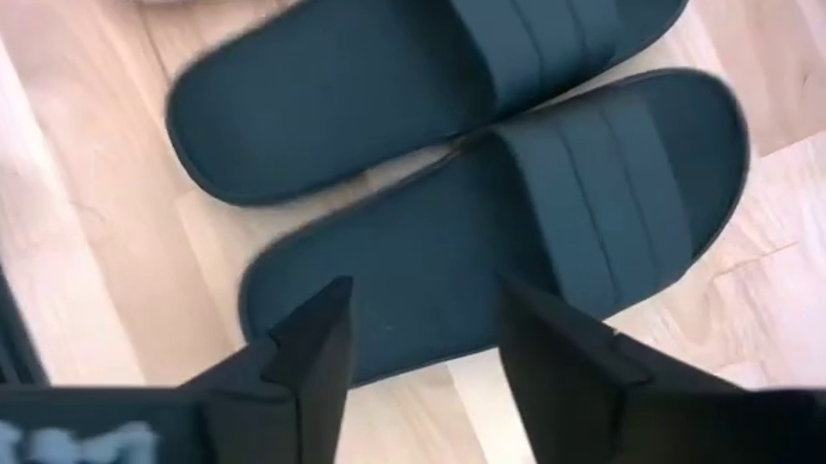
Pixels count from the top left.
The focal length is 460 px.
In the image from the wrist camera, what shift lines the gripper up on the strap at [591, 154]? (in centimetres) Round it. 7 right; 2 up
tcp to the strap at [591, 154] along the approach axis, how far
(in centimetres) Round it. 8
